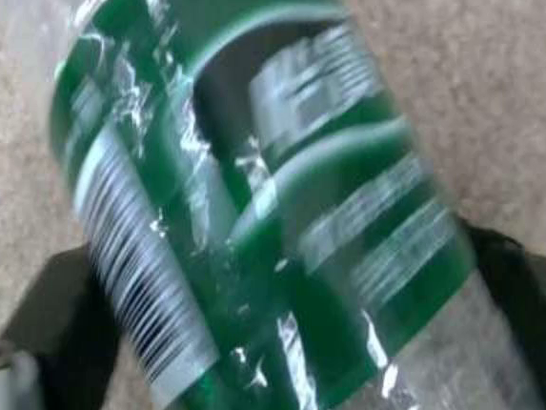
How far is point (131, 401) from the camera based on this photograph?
5.46 inches

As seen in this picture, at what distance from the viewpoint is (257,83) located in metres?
0.083

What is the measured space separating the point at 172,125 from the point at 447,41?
8.5 centimetres

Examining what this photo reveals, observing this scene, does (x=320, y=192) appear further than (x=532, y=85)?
No

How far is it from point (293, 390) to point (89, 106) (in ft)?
0.182

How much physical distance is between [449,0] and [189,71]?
8.3cm

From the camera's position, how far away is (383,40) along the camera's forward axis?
0.436 feet

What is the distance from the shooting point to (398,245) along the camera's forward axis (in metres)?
0.088

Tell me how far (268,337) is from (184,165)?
2.7 centimetres

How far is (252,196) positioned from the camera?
3.19 inches

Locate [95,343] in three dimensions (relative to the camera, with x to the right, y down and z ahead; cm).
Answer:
(-3.9, 2.3, 10.0)

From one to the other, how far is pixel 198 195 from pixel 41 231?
3.17 inches

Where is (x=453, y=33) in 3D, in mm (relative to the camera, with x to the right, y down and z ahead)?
(49, -35, 132)

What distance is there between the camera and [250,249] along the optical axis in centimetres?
8.1

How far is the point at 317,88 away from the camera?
0.086m

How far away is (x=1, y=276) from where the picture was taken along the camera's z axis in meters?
0.140

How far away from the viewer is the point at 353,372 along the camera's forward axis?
0.273 feet

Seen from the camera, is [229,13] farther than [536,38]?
No

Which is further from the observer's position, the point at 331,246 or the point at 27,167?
the point at 27,167

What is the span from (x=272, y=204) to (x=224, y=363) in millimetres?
24

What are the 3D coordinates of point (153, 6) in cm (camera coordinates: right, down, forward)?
(-2.2, -2.7, 8.5)
